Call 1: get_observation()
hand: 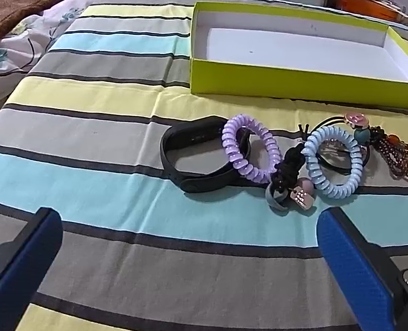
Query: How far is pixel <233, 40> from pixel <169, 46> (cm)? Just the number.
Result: 7.5
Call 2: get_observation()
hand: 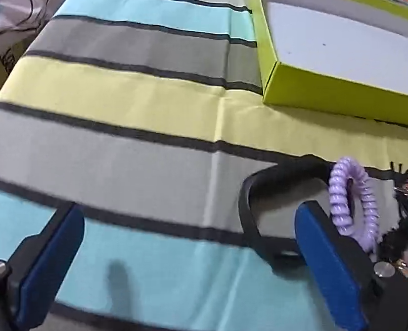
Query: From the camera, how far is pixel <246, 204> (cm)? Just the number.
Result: 15.2
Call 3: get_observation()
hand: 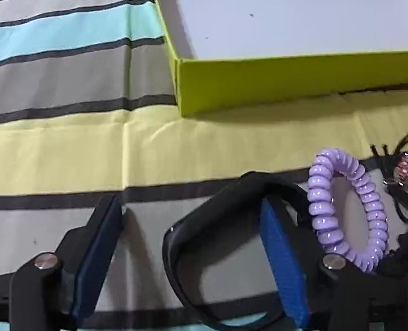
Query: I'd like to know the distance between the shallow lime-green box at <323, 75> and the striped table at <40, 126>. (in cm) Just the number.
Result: 14.8
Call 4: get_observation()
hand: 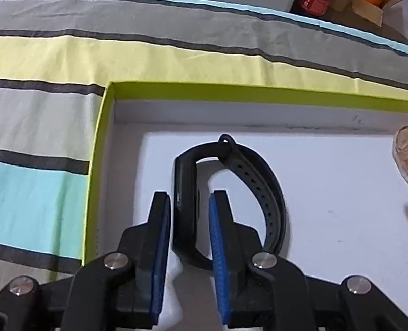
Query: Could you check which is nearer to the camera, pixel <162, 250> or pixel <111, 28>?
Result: pixel <162, 250>
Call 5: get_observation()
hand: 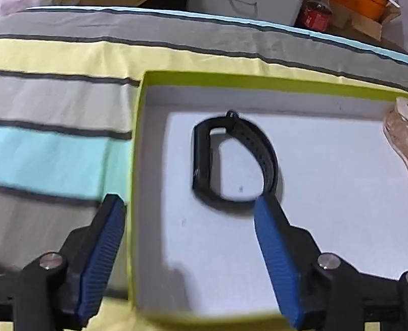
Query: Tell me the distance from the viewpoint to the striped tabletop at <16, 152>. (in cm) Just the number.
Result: 18.2
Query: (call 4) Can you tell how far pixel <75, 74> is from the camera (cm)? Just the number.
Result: 17.9
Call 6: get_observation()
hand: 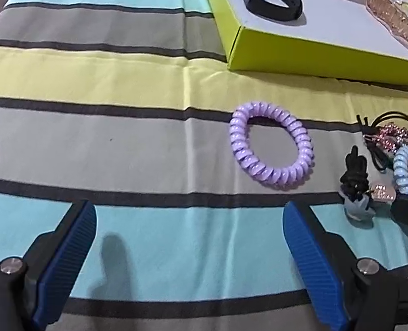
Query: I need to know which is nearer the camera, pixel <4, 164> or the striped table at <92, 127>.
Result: pixel <4, 164>
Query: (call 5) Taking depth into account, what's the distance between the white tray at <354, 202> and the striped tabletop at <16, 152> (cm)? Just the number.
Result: 23.7
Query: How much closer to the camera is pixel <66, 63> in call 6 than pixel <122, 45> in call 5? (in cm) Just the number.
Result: 7.7
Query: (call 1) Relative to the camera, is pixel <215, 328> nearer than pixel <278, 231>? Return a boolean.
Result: true
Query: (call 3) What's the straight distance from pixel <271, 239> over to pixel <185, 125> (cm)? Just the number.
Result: 7.1
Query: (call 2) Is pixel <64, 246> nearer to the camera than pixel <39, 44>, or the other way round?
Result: pixel <64, 246>
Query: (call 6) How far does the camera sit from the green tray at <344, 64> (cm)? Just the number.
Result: 20.4
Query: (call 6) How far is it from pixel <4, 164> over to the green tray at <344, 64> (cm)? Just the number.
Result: 23.0
